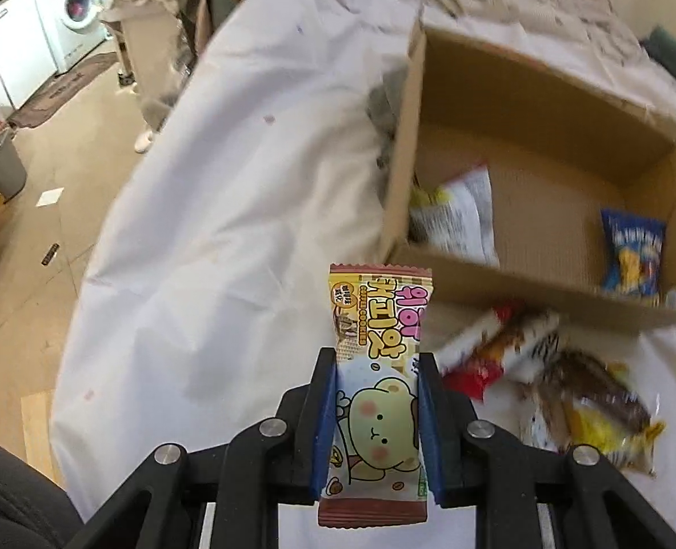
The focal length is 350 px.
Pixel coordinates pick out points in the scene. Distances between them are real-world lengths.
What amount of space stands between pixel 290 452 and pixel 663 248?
1.180ft

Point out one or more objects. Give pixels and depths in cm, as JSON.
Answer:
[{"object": "wafer bar", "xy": [376, 399], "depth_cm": 10.4}, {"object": "white sheet", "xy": [236, 227], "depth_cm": 27.6}, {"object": "cardboard box", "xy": [544, 181], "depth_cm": 29.1}]

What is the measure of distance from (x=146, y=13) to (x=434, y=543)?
3.086ft

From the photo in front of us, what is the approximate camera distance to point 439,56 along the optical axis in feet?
0.746

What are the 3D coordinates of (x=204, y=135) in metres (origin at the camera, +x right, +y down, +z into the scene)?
(-0.129, -0.131, 0.301)

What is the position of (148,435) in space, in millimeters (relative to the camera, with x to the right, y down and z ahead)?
(-125, 102, 186)

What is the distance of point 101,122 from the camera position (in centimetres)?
118.9

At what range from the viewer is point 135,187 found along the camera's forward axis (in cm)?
27.4

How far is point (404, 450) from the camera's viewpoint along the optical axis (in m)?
0.099

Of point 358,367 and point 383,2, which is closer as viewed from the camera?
point 358,367

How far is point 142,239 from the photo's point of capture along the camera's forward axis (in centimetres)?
26.5

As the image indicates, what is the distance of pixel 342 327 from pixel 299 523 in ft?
0.462

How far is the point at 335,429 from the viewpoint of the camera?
10.4 centimetres

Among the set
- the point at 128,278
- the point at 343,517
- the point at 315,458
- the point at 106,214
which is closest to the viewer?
the point at 315,458

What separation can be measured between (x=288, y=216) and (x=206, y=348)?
0.126 meters

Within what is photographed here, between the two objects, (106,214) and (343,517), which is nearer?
(343,517)

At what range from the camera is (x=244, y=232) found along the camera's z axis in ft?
0.896

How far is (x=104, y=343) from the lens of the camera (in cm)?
22.0
